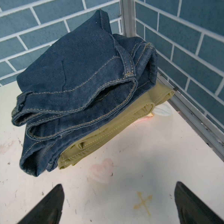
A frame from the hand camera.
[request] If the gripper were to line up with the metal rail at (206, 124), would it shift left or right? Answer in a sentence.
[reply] Pretty sure it's right.
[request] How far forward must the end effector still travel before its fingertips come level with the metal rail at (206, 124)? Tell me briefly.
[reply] 15.9 centimeters along the approach axis.
